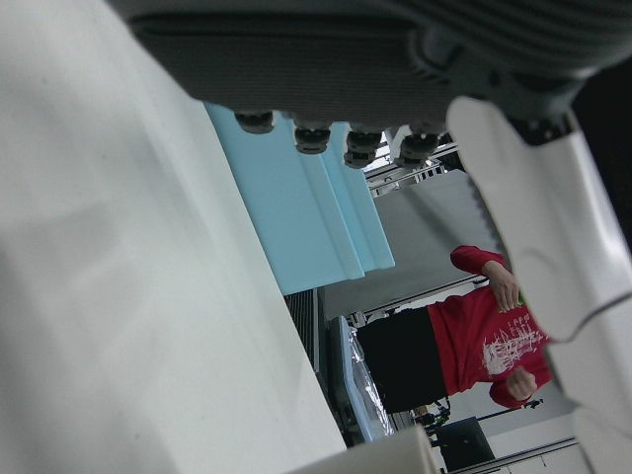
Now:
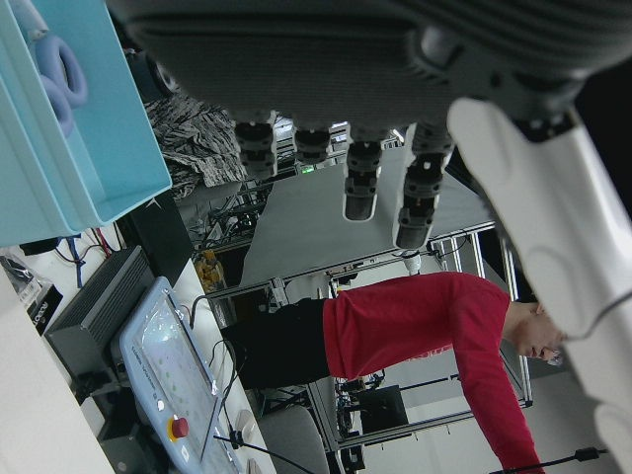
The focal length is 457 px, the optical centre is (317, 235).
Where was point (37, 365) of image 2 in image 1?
[324, 412]
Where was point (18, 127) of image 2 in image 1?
[323, 176]
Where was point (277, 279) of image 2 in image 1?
[359, 314]
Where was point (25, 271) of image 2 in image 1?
hidden
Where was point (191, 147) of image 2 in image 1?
hidden
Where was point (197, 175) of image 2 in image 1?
hidden
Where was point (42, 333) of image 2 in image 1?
hidden
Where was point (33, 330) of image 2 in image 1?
[315, 376]
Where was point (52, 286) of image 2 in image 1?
hidden
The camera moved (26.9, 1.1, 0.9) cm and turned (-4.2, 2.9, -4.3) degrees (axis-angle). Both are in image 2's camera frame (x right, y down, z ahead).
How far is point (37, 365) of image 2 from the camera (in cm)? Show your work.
Match in image 1: (324, 412)
Lens distortion: small
With the camera's turn undone = (324, 412) rotated by (4.2, -2.9, 4.3) degrees = (289, 374)
Disparity in x = 289 − 37 = 252 px
Pixels from centre = 289 − 317 = -28 px
Depth = (focal length × move right − pixels from centre × move ahead) ÷ disparity = (457 × 26.9 − (-28) × 0.9) ÷ 252 = (12293.3 − (-25.2)) ÷ 252 = 12318.5 ÷ 252 = 48.9 cm
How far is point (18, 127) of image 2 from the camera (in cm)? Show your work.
Match in image 1: (323, 176)
Lens distortion: small
With the camera's turn undone = (323, 176) rotated by (4.2, -2.9, 4.3) degrees = (306, 141)
Disparity in x = 306 − 18 = 288 px
Pixels from centre = 306 − 317 = -11 px
Depth = (focal length × move right − pixels from centre × move ahead) ÷ disparity = (457 × 26.9 − (-11) × 0.9) ÷ 288 = (12293.3 − (-9.9)) ÷ 288 = 12303.2 ÷ 288 = 42.7 cm
